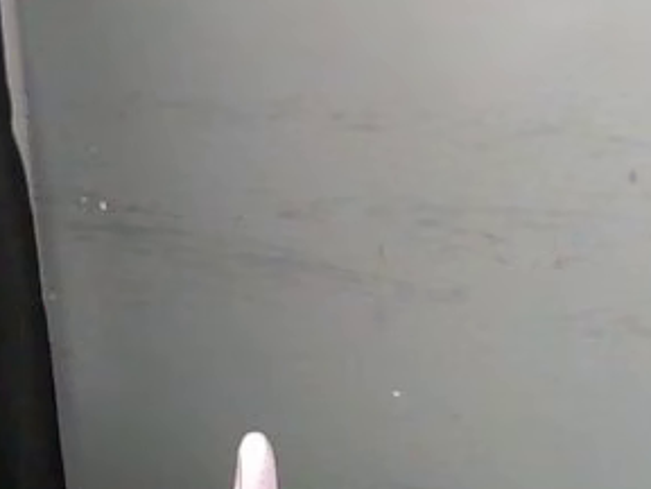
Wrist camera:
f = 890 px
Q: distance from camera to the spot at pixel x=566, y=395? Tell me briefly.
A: 74.7 cm, roughly.
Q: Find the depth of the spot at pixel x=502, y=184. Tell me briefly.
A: Close to 72.0 cm.
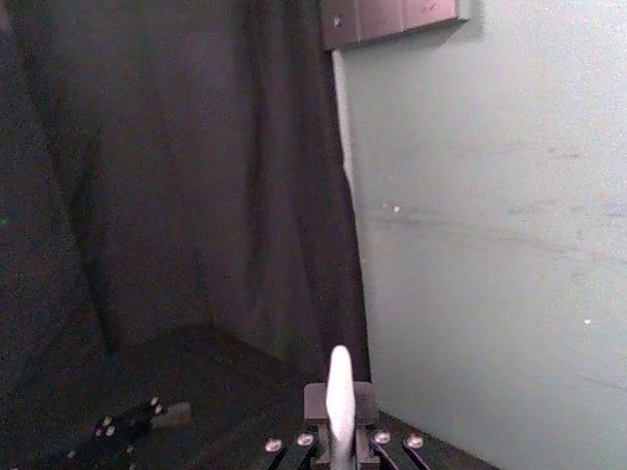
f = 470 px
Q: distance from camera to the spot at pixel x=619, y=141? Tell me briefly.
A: 58.4 cm, roughly.
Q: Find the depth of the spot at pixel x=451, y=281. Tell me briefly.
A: Close to 81.4 cm.
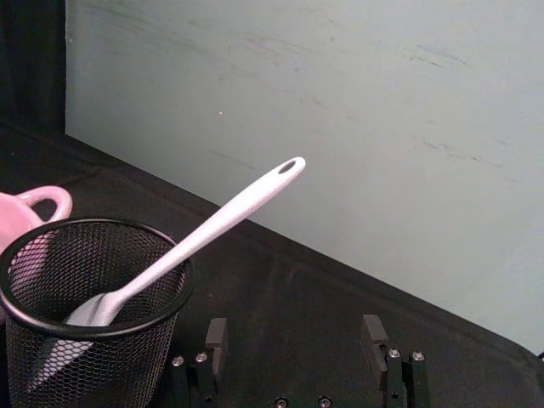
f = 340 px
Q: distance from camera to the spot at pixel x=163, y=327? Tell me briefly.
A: 16.7 cm, roughly.
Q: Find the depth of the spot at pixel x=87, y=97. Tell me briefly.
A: Close to 82.7 cm.
